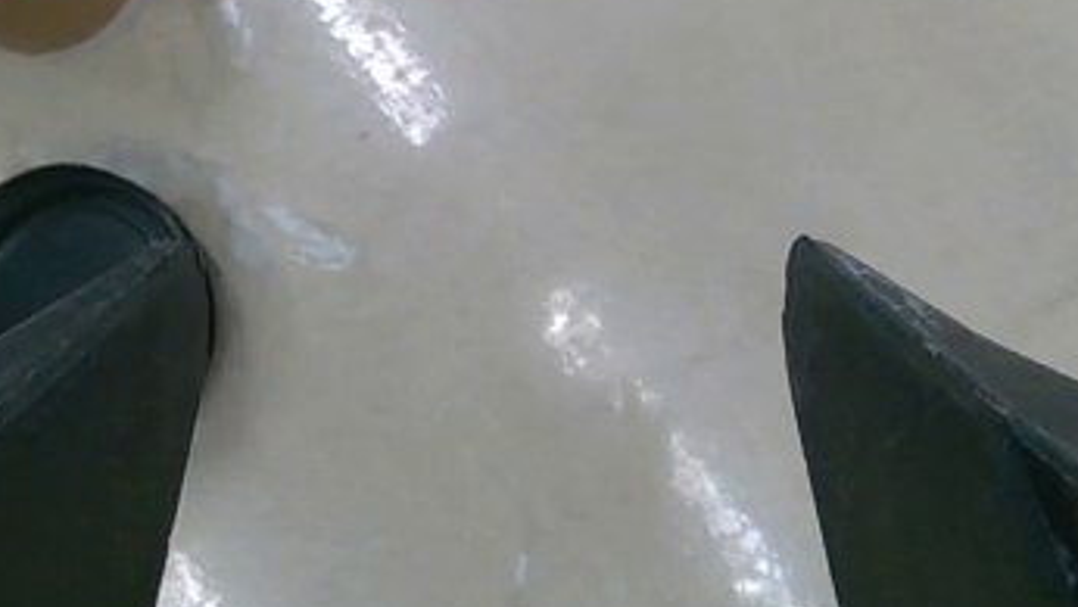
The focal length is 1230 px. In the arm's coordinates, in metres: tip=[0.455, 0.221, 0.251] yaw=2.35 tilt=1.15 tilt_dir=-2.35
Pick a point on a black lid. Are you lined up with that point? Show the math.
Black lid: pixel (60, 225)
Where the gripper would land if lowered straight down: (520, 389)
Gap right in the image ≈ -0.142 m
Gap up in the image ≈ 0.047 m
Image right, in the arm's axes = (cos(yaw), sin(yaw)) = (cos(2.35), sin(2.35)) = (-0.703, 0.711)
Image up, in the arm's axes = (-sin(yaw), cos(yaw)) = (-0.711, -0.703)
Move = gap right · image right + gap up · image up = -0.142 · (-0.703, 0.711) + 0.047 · (-0.711, -0.703) = (0.066, -0.134) m
Goal = tip + move = (0.455, 0.221) + (0.066, -0.134) = (0.521, 0.087) m
Distance to move = √(0.066² + (-0.134)²) = 0.149 m
Lined up (within 0.02 m)? 0.149 ≥ 0.02, so no
